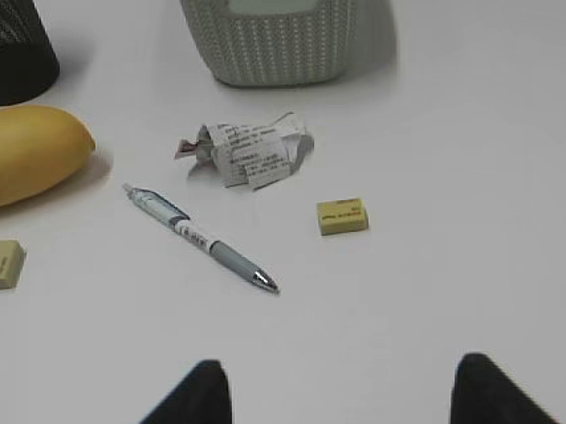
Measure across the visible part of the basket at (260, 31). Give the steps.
True span ≈ 12.6 cm
Edge pixels: (191, 31), (355, 31)
Span in the image = 355 - 191 = 164 px
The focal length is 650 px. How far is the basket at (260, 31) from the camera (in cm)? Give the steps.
Distance = focal length · true span / span in the image = 650 · 12.6 / 164 = 49.9 cm
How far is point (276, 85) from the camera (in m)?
0.54
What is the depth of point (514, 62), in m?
0.56
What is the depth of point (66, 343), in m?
0.40
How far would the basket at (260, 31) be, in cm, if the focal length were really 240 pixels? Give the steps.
Distance = focal length · true span / span in the image = 240 · 12.6 / 164 = 18.4 cm
